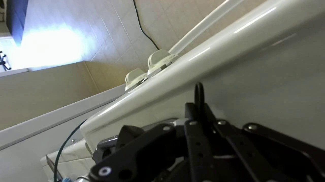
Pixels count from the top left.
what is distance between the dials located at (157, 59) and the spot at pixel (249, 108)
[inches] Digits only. 6.6
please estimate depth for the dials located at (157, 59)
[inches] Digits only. 11.4
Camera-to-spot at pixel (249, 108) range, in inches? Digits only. 6.4
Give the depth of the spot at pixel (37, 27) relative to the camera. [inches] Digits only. 127.5
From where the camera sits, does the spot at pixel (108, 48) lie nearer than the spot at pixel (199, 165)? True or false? false
